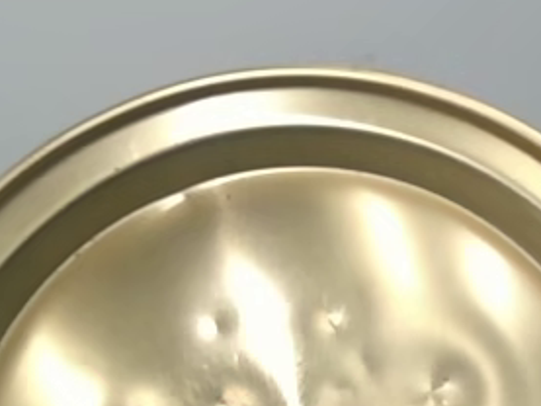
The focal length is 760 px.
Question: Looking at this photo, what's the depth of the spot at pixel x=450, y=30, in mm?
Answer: 322 millimeters

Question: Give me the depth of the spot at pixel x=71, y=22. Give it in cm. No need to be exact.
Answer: 30 centimeters

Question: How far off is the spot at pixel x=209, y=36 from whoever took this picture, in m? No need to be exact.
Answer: 0.31 meters

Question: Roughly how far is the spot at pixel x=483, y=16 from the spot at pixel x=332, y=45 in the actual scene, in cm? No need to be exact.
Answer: 7 centimeters

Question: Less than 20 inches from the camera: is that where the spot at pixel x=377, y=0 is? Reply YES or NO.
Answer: YES

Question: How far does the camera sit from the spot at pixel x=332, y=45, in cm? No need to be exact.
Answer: 32 centimeters

